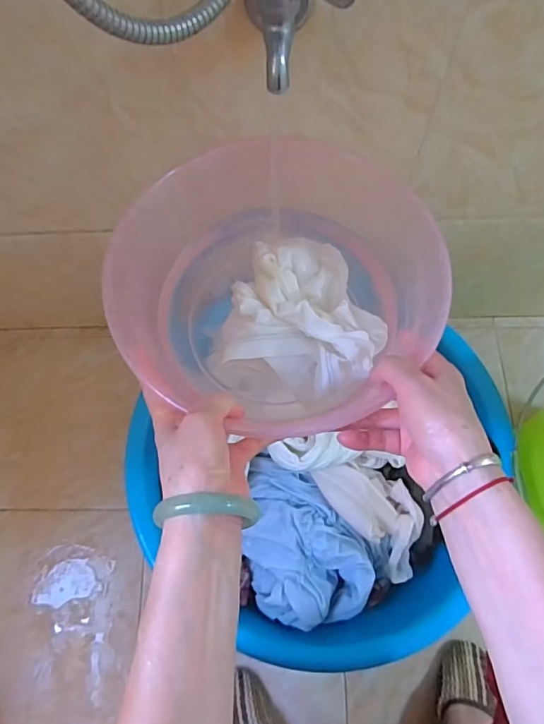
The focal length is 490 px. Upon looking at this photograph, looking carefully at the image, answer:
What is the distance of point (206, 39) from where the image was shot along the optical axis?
379 millimetres

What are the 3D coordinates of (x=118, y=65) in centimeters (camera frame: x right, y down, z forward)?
(-12.6, -24.3, 39.9)

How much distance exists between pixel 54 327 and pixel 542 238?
79.3cm

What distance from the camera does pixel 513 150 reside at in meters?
0.50

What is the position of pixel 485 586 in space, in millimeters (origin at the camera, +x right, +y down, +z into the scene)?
(126, 133, 288)

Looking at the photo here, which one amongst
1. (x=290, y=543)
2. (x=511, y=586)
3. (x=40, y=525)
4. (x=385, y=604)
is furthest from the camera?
(x=40, y=525)

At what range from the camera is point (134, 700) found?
25.9 centimetres

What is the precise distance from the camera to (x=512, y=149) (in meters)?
0.49

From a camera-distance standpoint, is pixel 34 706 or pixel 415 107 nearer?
pixel 415 107

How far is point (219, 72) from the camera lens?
1.327ft

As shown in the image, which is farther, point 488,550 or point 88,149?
point 88,149

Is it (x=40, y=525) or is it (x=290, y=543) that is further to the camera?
(x=40, y=525)

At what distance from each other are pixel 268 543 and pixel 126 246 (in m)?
0.37

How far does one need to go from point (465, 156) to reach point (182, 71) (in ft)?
0.96

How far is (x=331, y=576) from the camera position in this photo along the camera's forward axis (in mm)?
604

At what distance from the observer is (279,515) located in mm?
582

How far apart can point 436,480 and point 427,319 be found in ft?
0.47

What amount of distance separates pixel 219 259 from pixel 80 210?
0.20 metres

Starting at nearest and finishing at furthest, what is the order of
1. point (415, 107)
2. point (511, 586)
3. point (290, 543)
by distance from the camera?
point (511, 586) → point (415, 107) → point (290, 543)

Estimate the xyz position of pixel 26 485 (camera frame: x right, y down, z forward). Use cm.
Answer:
(-39.6, 19.9, 78.5)

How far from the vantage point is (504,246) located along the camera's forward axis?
2.148 ft

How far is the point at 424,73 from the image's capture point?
41.2 cm

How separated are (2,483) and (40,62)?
642mm
